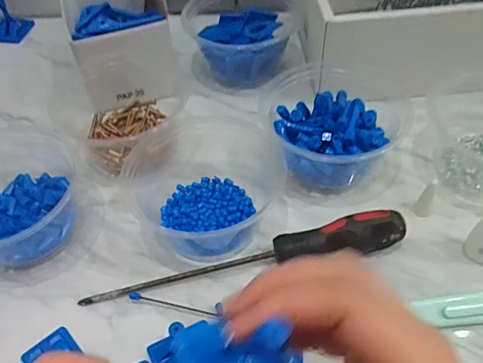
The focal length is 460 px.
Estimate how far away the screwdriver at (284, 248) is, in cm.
33.3
